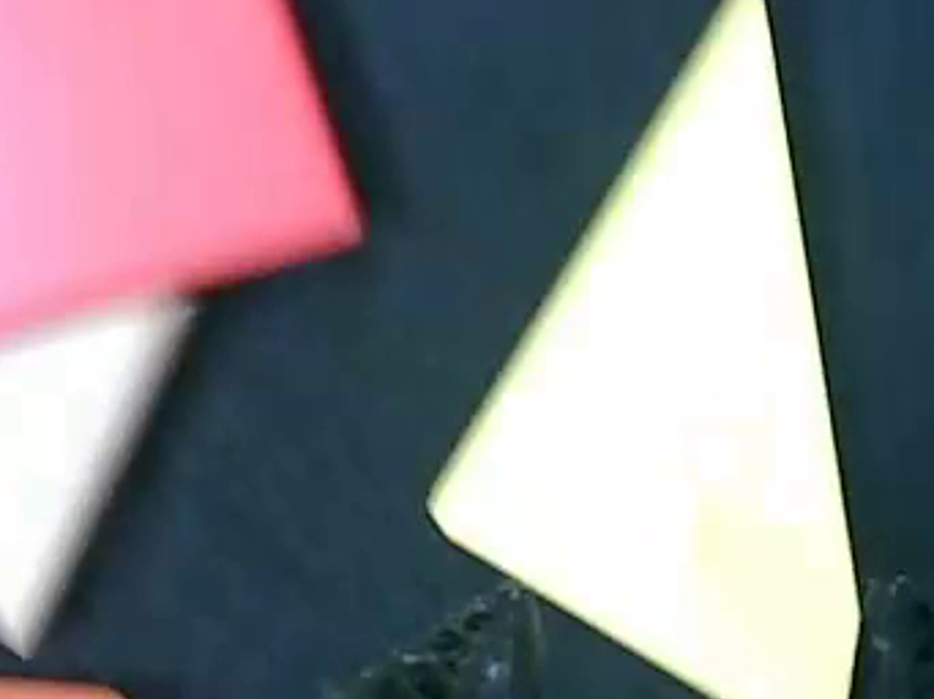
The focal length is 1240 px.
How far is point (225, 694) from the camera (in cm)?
15.7
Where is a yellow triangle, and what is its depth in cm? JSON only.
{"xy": [678, 364], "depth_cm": 15.4}
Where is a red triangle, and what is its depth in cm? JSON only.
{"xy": [96, 126], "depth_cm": 13.4}
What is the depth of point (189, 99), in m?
0.134
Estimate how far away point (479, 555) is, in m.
0.157
